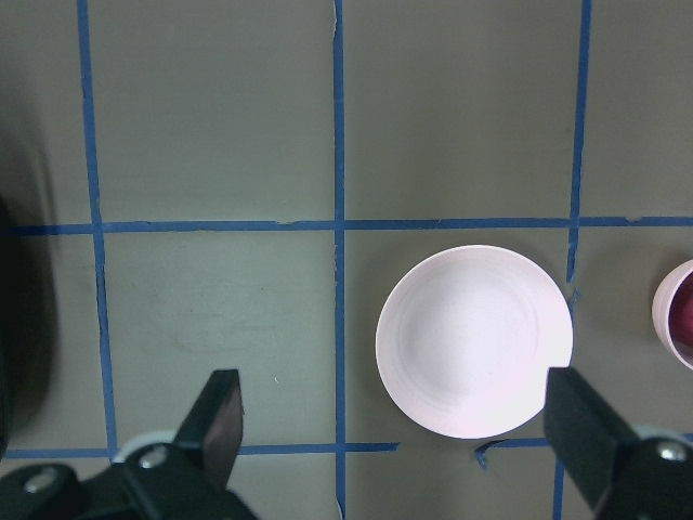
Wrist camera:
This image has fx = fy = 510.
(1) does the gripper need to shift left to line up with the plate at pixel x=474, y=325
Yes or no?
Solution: no
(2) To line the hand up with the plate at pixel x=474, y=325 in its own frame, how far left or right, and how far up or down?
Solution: right by 104 millimetres / down by 105 millimetres
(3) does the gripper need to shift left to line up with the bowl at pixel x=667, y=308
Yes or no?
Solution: no
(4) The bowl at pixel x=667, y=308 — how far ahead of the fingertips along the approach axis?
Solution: 331 millimetres
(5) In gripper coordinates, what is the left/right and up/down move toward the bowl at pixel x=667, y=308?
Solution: right by 286 millimetres / down by 78 millimetres
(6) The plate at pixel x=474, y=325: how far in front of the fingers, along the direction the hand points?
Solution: 353 millimetres
